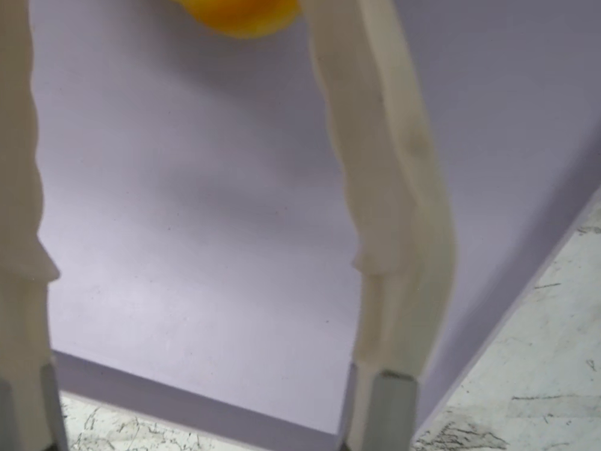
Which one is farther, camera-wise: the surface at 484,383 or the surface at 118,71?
I'd go with the surface at 484,383.
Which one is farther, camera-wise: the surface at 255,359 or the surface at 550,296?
I'd go with the surface at 550,296.
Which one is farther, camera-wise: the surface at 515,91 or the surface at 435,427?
I'd go with the surface at 435,427.
